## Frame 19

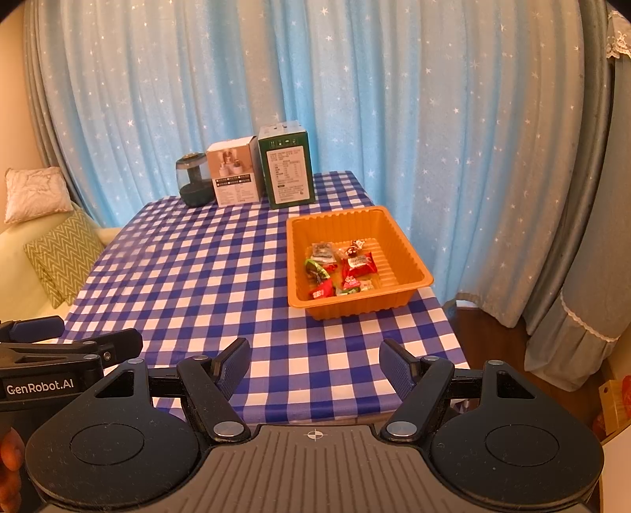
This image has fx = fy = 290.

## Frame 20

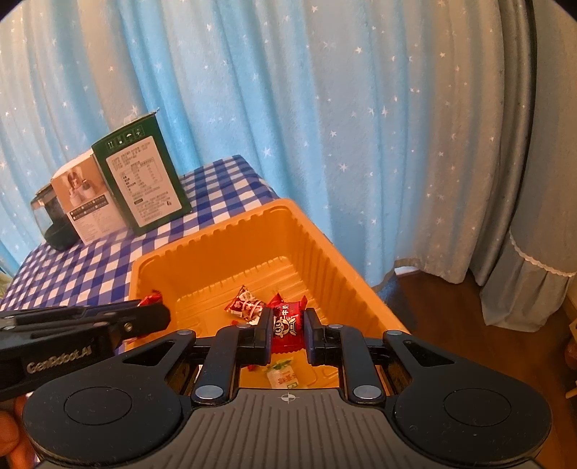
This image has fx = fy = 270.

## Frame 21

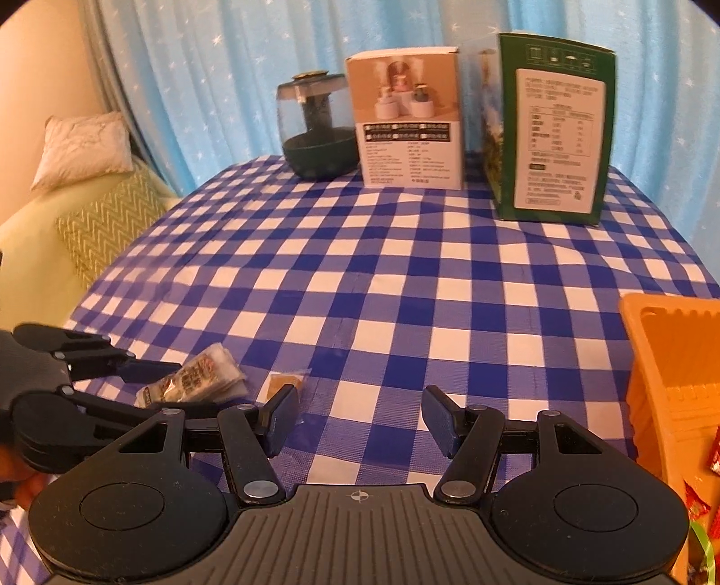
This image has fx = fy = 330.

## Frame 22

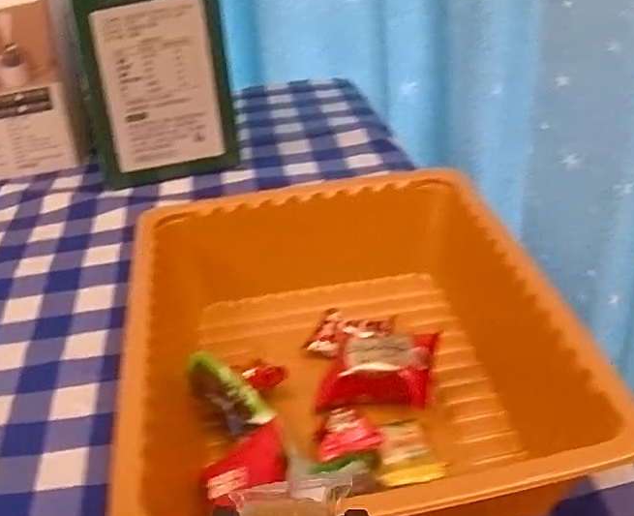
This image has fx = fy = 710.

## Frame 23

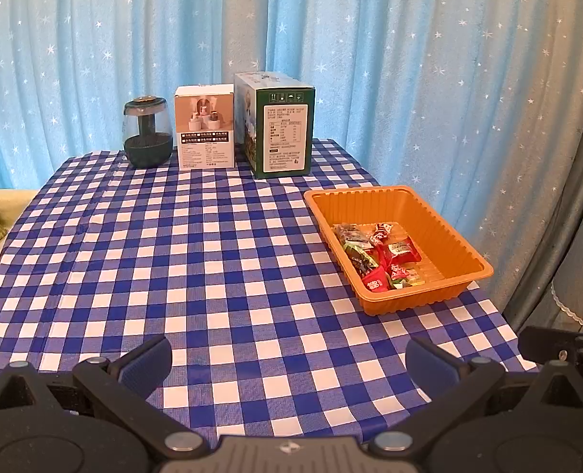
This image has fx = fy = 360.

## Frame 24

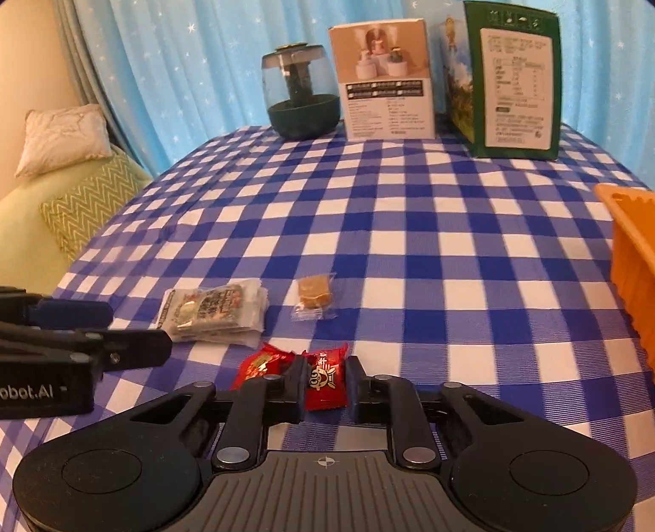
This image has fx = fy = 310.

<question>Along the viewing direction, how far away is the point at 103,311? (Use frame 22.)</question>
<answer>I'd estimate 48.0 centimetres.</answer>
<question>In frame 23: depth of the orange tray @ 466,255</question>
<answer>That's 49.2 centimetres.</answer>
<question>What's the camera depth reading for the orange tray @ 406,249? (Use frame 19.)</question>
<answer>Approximately 48.3 centimetres.</answer>
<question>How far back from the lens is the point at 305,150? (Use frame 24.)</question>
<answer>Close to 45.8 centimetres.</answer>
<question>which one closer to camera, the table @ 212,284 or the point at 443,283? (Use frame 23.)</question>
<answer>the point at 443,283</answer>
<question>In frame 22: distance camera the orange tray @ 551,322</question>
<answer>About 33.3 centimetres from the camera.</answer>
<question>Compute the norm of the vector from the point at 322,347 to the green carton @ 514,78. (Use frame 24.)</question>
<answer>Roughly 35.6 centimetres in a straight line.</answer>
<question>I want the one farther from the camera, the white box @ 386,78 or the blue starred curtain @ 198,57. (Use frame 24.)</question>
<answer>The more distant is the blue starred curtain.</answer>
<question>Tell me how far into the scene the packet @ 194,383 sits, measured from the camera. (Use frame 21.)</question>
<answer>21.2 centimetres.</answer>
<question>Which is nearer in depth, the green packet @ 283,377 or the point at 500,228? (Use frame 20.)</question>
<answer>Should be the green packet @ 283,377.</answer>
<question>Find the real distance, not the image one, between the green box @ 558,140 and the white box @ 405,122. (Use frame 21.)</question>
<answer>Best guess: 18.4 centimetres.</answer>
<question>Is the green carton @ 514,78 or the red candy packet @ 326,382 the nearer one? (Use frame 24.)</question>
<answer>The red candy packet is in front.</answer>
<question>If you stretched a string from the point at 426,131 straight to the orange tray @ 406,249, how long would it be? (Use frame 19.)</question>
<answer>63.6 centimetres or so.</answer>
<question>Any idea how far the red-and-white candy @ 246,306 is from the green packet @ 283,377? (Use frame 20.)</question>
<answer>I get 8.7 centimetres.</answer>
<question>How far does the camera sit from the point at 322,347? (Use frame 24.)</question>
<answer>Approximately 18.8 centimetres.</answer>
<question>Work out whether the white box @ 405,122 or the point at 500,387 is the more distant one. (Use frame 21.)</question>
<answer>The white box @ 405,122 is farther.</answer>
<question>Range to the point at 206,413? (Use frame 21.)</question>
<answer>Approximately 19.5 centimetres.</answer>
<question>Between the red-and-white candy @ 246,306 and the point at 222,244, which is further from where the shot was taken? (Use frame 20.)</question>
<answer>The farther one is the point at 222,244.</answer>
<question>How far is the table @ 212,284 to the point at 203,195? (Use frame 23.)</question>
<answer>It comes to 26.9 centimetres.</answer>
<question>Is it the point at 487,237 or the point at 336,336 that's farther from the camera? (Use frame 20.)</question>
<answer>The point at 487,237 is farther.</answer>
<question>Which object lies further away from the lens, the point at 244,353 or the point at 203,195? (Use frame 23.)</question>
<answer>The point at 203,195 is more distant.</answer>
